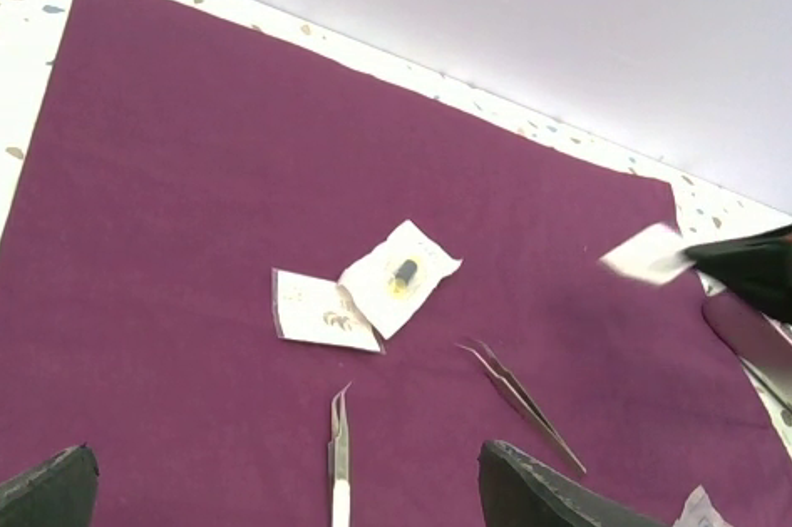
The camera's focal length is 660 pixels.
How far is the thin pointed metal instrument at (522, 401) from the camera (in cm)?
42.3
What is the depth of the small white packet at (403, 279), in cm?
45.5
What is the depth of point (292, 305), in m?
0.391
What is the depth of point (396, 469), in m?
0.361
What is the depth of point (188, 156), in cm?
42.6
